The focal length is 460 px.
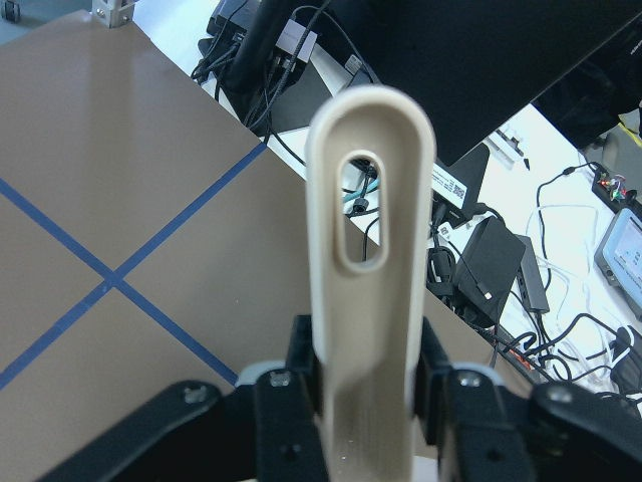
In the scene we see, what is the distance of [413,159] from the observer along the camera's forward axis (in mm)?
126

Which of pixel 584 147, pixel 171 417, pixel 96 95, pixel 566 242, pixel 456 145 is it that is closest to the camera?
pixel 171 417

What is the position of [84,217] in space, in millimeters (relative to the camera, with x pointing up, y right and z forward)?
(21, -229, 442)

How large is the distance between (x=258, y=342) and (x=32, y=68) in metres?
0.37

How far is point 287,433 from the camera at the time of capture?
0.09 m

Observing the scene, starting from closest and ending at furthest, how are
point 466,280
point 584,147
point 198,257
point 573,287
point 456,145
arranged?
point 198,257
point 456,145
point 466,280
point 573,287
point 584,147

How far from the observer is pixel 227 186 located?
0.54 meters

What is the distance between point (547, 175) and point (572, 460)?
111.6 cm

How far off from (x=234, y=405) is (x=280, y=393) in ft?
0.05

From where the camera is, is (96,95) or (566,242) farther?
(566,242)

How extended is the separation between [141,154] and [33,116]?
10.6 centimetres

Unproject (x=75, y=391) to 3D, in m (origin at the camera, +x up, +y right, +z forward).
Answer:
(-0.121, -0.200, 0.371)

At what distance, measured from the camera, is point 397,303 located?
14.4 centimetres

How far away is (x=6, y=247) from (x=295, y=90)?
499 mm

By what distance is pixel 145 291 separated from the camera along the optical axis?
17.16 inches

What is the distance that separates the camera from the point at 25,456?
33.7 cm

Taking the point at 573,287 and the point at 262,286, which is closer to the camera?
the point at 262,286

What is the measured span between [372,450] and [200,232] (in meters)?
0.37

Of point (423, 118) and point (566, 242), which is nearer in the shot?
point (423, 118)

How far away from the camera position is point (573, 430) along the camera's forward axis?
3.86 inches

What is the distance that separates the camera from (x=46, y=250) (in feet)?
1.35

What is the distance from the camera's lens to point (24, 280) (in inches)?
15.40

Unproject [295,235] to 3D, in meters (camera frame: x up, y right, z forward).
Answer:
(0.005, -0.035, 0.548)
